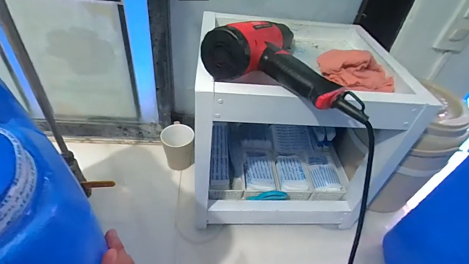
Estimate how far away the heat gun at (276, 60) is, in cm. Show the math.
Edges: (205, 69), (368, 116)
Physical span ≈ 24.4 cm
Apparent span = √((368 − 205)² + (116 − 69)²) = 170 px
Focal length ≈ 270 px
Depth = focal length × physical span ÷ apparent span = 270 × 24.4 ÷ 170 = 38.8 cm
